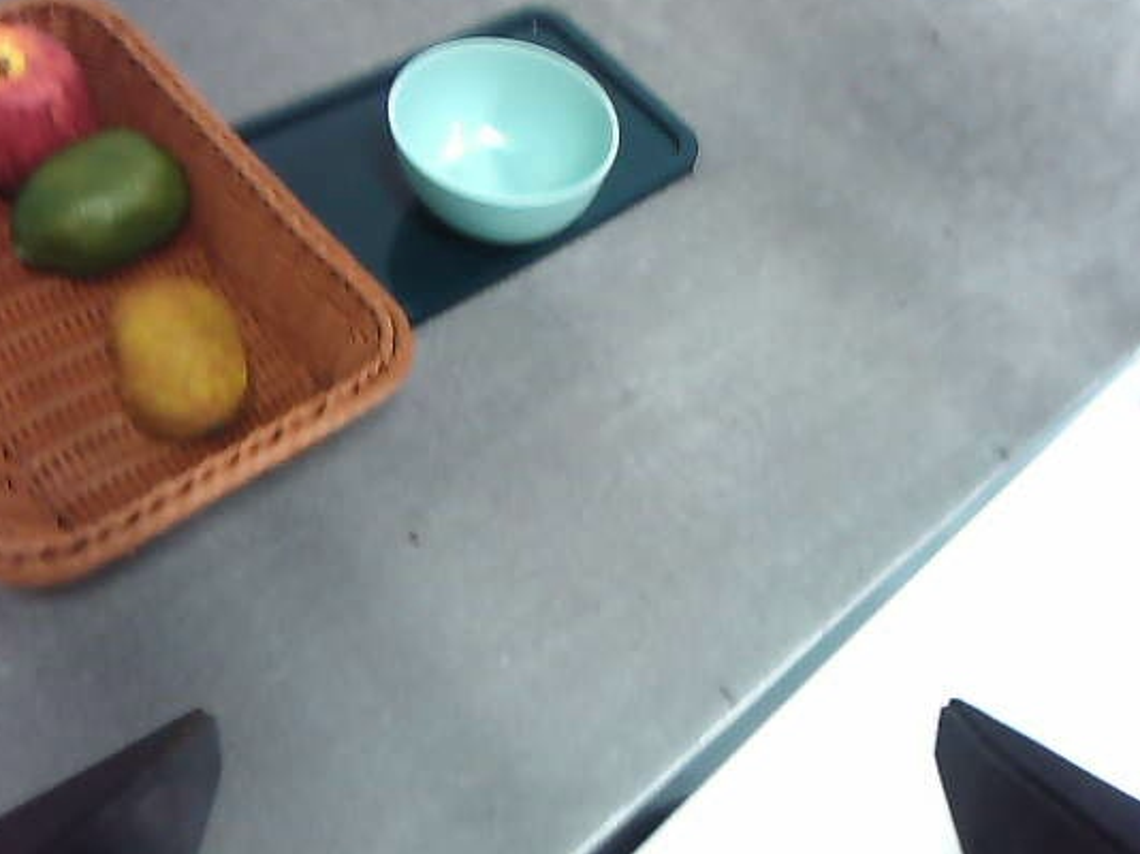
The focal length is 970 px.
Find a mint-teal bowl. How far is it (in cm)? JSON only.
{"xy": [504, 141], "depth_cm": 56.7}
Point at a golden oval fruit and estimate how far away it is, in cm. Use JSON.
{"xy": [178, 357], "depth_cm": 40.8}
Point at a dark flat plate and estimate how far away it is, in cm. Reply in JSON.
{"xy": [639, 133], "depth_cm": 60.4}
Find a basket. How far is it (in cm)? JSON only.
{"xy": [11, 413], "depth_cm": 43.3}
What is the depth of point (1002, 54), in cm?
71.4
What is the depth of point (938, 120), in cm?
66.4
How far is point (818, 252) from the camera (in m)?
0.583
